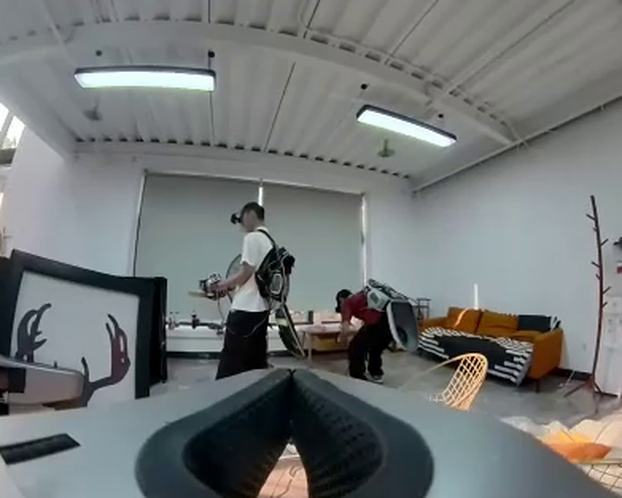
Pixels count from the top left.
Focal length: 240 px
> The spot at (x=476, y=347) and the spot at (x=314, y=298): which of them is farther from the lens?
The spot at (x=314, y=298).
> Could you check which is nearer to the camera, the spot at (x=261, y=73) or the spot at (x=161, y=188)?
The spot at (x=261, y=73).
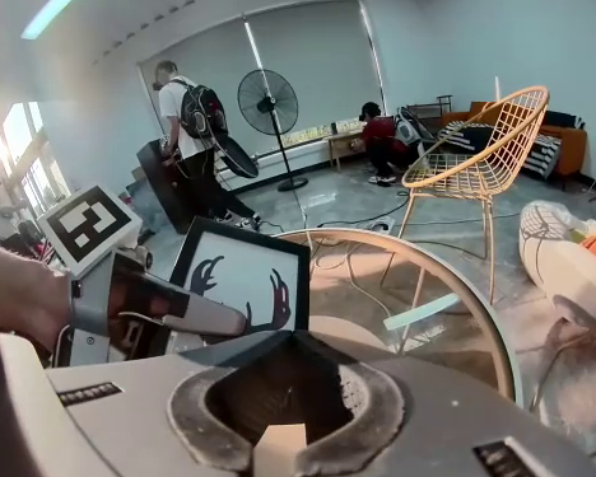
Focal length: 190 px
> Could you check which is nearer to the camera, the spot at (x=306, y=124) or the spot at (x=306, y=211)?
The spot at (x=306, y=211).
